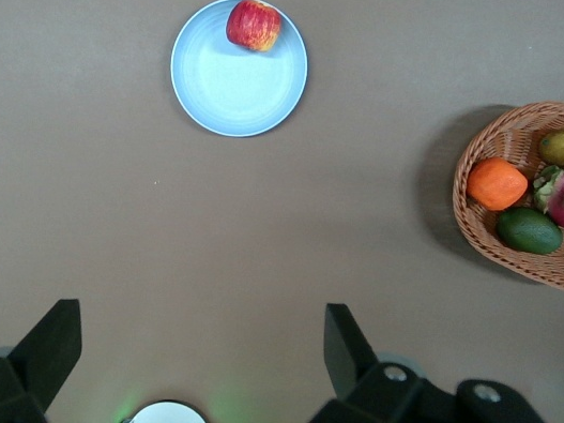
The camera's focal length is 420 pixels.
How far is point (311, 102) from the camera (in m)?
0.635
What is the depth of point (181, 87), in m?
0.616
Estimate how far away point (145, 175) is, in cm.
65.8
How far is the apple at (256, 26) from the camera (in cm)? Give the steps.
Real size: about 6.7 cm
Opposite edges: (230, 16), (277, 34)
Size in pixels = sqrt((277 - 230)^2 + (34 - 16)^2) = 50 px
Distance from the camera = focal length * real size / size in pixels = 420 * 6.7 / 50 = 56.3 cm
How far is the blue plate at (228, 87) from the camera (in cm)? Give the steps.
Real size: about 19.7 cm
Opposite edges: (174, 44), (300, 91)
Size in pixels = sqrt((300 - 174)^2 + (91 - 44)^2) = 134 px
Distance from the camera = focal length * real size / size in pixels = 420 * 19.7 / 134 = 61.7 cm
